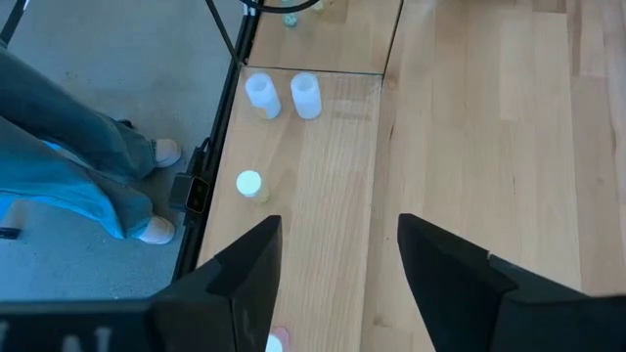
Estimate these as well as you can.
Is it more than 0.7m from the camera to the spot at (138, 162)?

Yes.

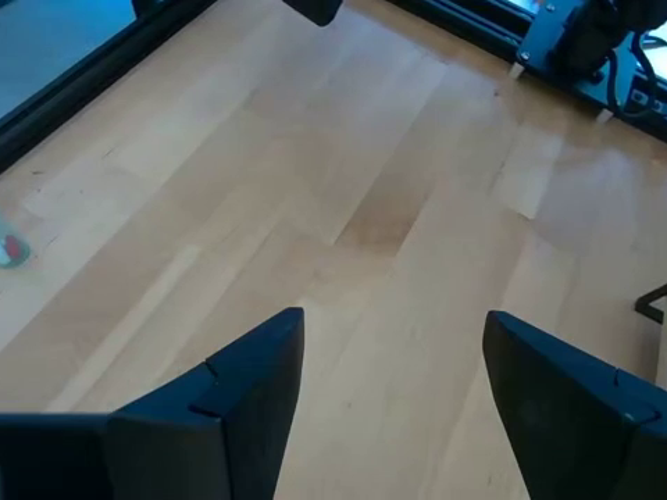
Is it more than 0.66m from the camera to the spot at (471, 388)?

No.

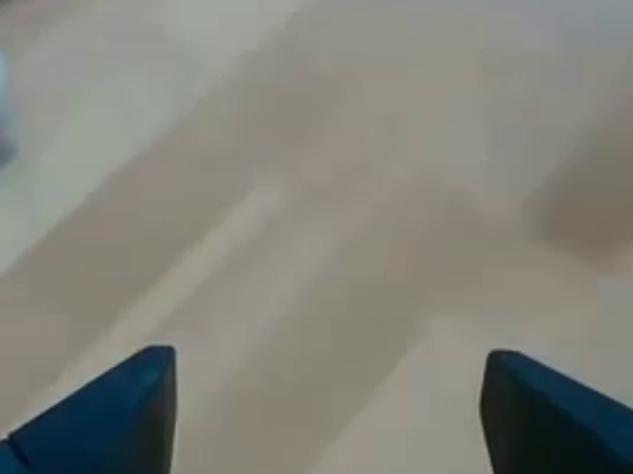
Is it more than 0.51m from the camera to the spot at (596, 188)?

No.

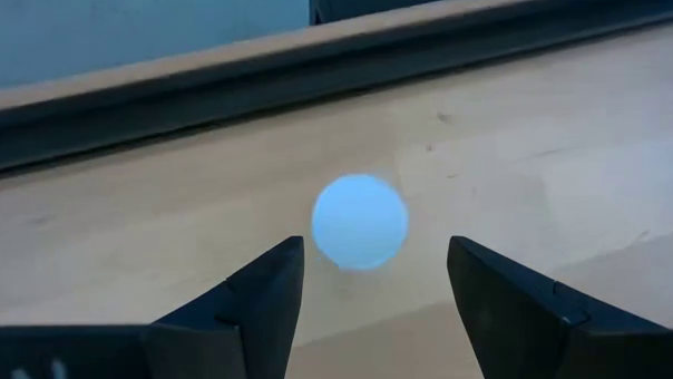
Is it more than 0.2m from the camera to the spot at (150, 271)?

No.

